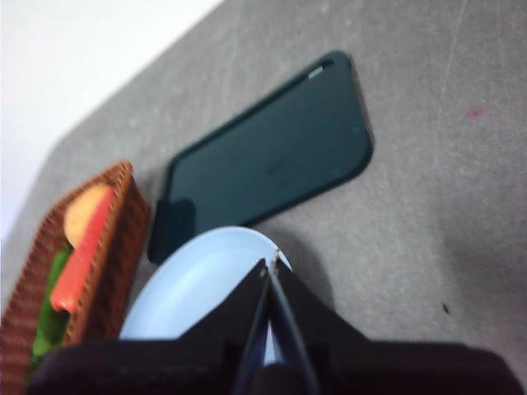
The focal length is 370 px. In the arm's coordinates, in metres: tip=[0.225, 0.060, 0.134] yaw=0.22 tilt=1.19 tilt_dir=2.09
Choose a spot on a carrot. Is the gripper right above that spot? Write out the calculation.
Carrot: at (67, 292)
Where the gripper would land: (410, 377)
Gap right in the picture ≈ -0.276 m
Gap up in the picture ≈ 0.102 m
Picture right, in the arm's axes = (cos(yaw), sin(yaw)) = (cos(0.22), sin(0.22)) = (0.976, 0.218)
Picture up, in the arm's axes = (-sin(yaw), cos(yaw)) = (-0.218, 0.976)
Move = gap right × picture right + gap up × picture up = -0.276 × (0.976, 0.218) + 0.102 × (-0.218, 0.976) = (-0.292, 0.039) m
New position = tip + move = (0.225, 0.060) + (-0.292, 0.039) = (-0.067, 0.099) m
Length of the move = √((-0.292)² + 0.039²) = 0.295 m
Lined up (within 0.02 m)? 0.295 ≥ 0.02, so no
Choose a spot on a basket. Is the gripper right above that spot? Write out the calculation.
Basket: at (97, 318)
Where the gripper would land: (410, 377)
Gap right in the picture ≈ -0.265 m
Gap up in the picture ≈ 0.085 m
Picture right, in the arm's axes = (cos(yaw), sin(yaw)) = (cos(0.22), sin(0.22)) = (0.976, 0.218)
Picture up, in the arm's axes = (-sin(yaw), cos(yaw)) = (-0.218, 0.976)
Move = gap right × picture right + gap up × picture up = -0.265 × (0.976, 0.218) + 0.085 × (-0.218, 0.976) = (-0.277, 0.025) m
New position = tip + move = (0.225, 0.060) + (-0.277, 0.025) = (-0.052, 0.085) m
Length of the move = √((-0.277)² + 0.025²) = 0.278 m
Lined up (within 0.02 m)? 0.278 ≥ 0.02, so no
